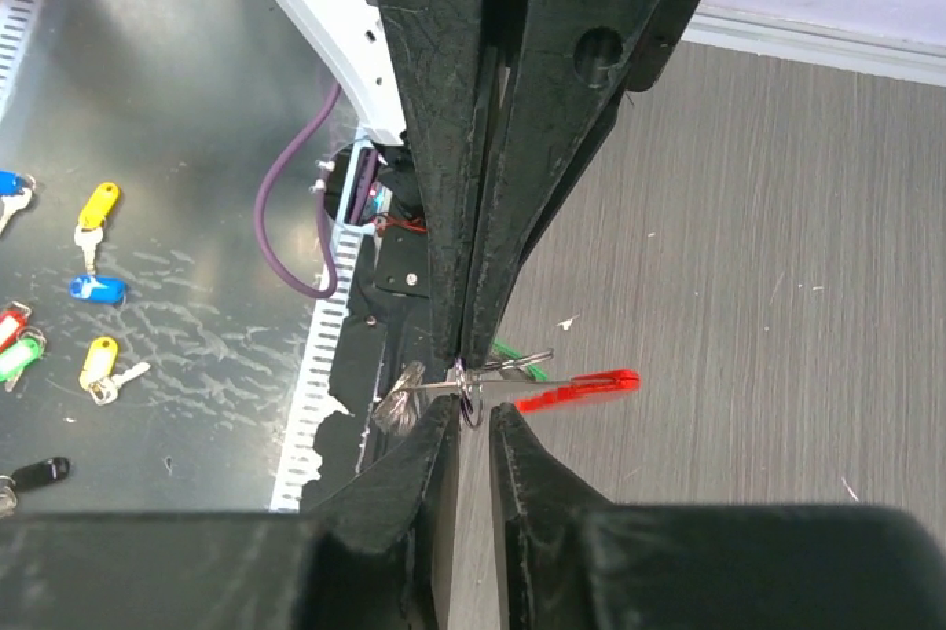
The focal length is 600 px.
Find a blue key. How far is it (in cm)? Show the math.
Pixel: (96, 289)
Edges: (69, 287), (124, 292)
Apparent span = sqrt((124 - 69)^2 + (292 - 287)^2) = 55 px
Physical span ≈ 5.0 cm
Depth = focal length * physical span / apparent span = 600 * 5.0 / 55 = 54.5 cm
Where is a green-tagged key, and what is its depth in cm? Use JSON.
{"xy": [4, 367], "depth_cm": 51.2}
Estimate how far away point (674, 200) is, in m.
0.574
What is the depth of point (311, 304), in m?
0.540
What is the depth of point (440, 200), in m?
0.118
